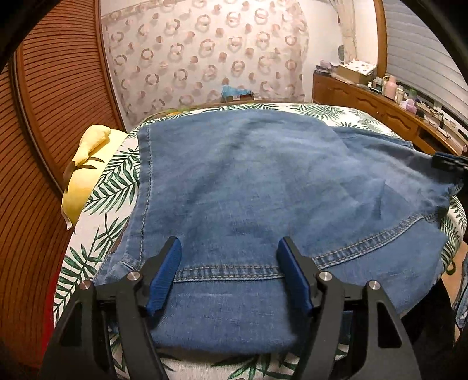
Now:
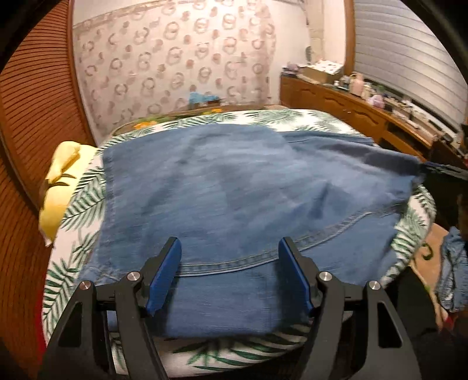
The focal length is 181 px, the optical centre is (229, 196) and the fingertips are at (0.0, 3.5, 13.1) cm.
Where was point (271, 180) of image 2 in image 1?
[330, 175]
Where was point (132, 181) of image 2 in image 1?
[173, 164]
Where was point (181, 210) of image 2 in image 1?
[233, 200]
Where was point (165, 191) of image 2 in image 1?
[214, 177]
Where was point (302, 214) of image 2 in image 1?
[365, 214]
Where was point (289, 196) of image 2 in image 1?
[349, 193]
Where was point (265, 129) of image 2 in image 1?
[317, 121]
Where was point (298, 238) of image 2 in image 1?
[363, 240]
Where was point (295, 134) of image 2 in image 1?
[342, 130]
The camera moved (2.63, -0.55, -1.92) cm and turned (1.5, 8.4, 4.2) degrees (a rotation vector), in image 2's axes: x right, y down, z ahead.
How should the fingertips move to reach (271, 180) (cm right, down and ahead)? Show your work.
Same point in image 1: (330, 175)
Lens distortion: too large to triangulate
Estimated depth ≈ 17.4 cm
Right of the camera = (x − centre x) × depth ÷ focal length = (271 − 229) × 17.4 ÷ 181 = 4.0 cm
Down from the camera = (y − centre y) × depth ÷ focal length = (180 − 196) × 17.4 ÷ 181 = -1.5 cm
Offset = (right, down, depth) − fingertips = (4.0, -1.5, 17.4) − (0.0, 3.5, 13.1) = (4.0, -5.0, 4.3) cm
If I closed now, would that point be between the fingertips? no
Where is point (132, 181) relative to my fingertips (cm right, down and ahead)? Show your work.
Same point in image 1: (173, 164)
Lens distortion: too large to triangulate
Estimated depth ≈ 18.1 cm
Right of the camera ≈ -10.8 cm
Down from the camera ≈ -1.7 cm
Offset = (right, down, depth) − fingertips = (-10.8, -1.7, 18.1) − (0.0, 3.5, 13.1) = (-10.8, -5.2, 5.0) cm
If I closed now, would that point be between the fingertips? no
